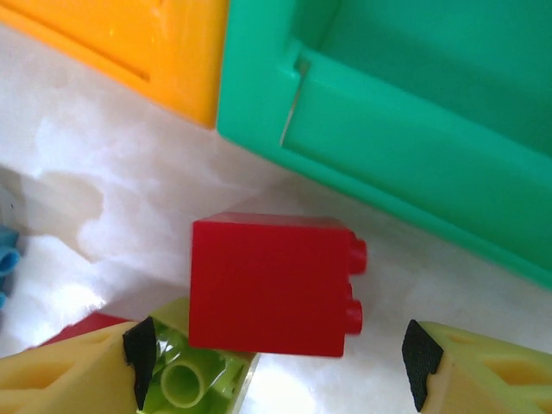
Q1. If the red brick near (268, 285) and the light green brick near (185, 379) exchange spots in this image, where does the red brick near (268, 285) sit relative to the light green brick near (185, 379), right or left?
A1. left

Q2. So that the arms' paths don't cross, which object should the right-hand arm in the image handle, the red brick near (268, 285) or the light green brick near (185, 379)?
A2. the red brick

